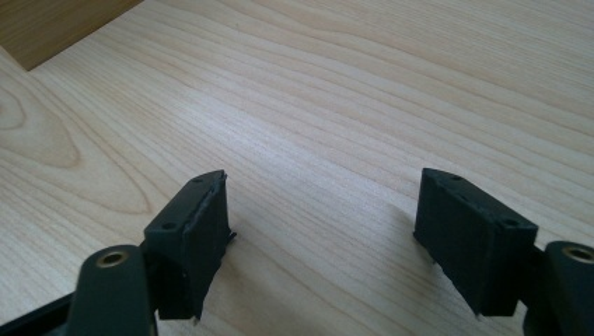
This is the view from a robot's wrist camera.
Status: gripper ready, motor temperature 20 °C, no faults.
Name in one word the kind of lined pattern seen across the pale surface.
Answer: Woodgrain
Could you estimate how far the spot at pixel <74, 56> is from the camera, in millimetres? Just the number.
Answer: 152
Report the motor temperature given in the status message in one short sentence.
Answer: The motor temperature is 20 °C.
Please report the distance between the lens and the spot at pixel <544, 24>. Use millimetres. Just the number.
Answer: 161
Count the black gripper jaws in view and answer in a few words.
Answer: Two black jaws
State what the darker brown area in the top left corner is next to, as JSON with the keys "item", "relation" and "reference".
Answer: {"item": "darker brown area", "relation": "next to", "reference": "pale surface"}
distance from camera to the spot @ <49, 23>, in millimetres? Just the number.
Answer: 144
